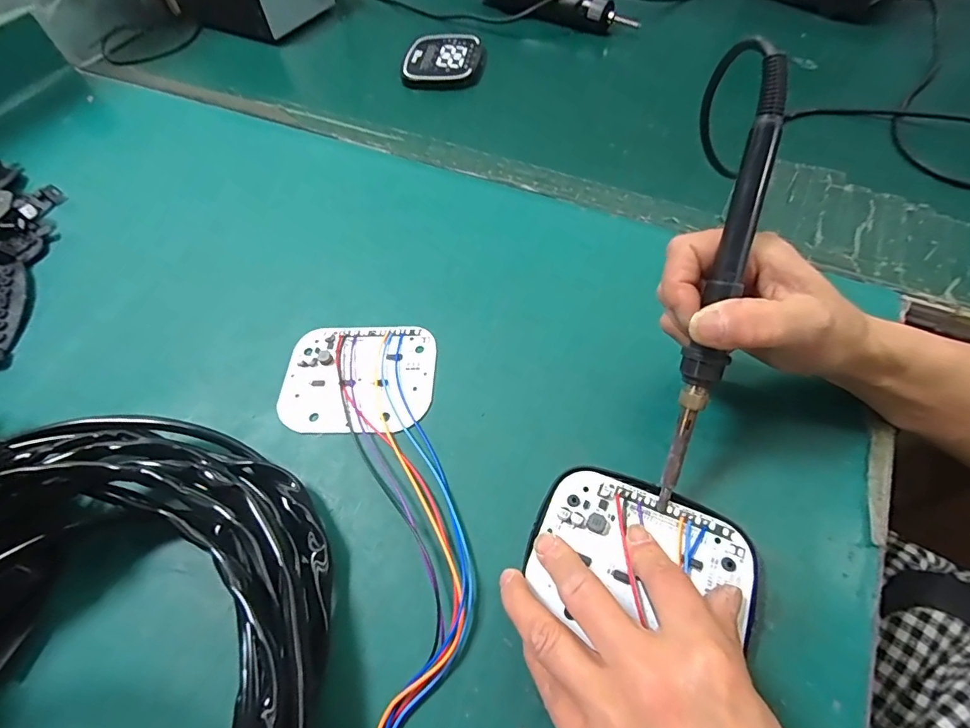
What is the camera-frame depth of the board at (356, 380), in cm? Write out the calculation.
Edges: (282, 381), (435, 380)
Physical size across the view ~ 10.4 cm
Size in pixels = sqrt((435 - 282)**2 + (381 - 380)**2) = 153 px
Focal length ~ 470 px
Distance = focal length * physical size / size in pixels = 470 * 10.4 / 153 = 31.9 cm
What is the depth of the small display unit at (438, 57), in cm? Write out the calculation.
Edges: (403, 60), (486, 60)
Physical size across the view ~ 9.8 cm
Size in pixels = 486 - 403 = 83 px
Distance = focal length * physical size / size in pixels = 470 * 9.8 / 83 = 55.5 cm
